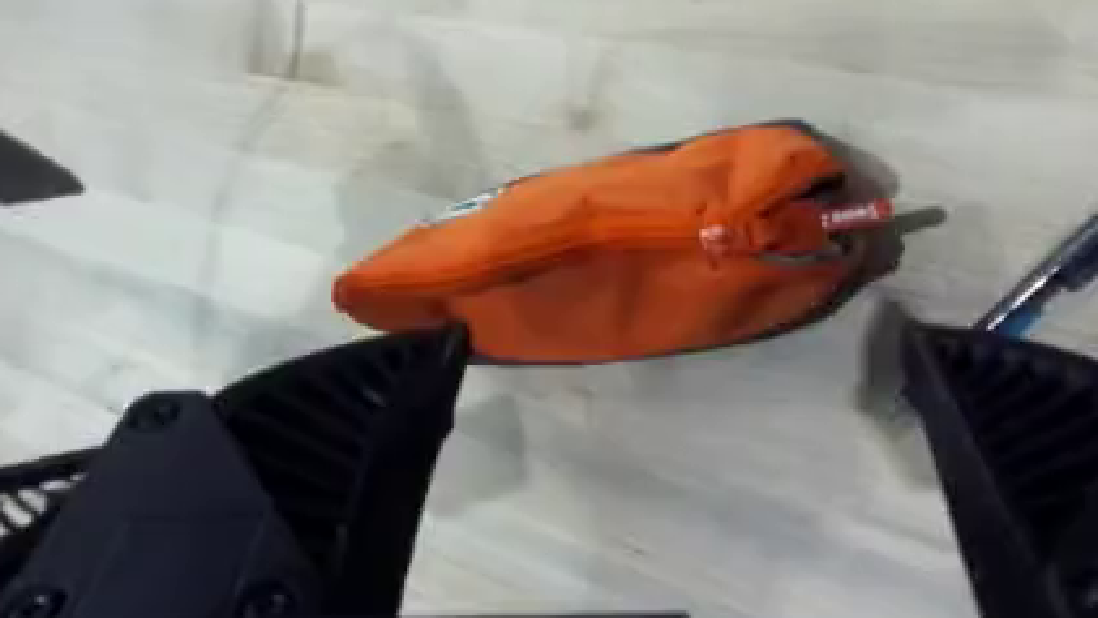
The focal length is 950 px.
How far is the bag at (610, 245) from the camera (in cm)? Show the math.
Actual size ≈ 7.9 cm
Opposite edges: (592, 163), (635, 356)
Size in the image = √((635 - 592)² + (356 - 163)²) = 198 px
Distance from the camera = focal length × actual size / size in the image = 950 × 7.9 / 198 = 37.9 cm
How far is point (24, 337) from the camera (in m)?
0.654
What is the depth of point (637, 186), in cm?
35.2
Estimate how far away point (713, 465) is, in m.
0.420
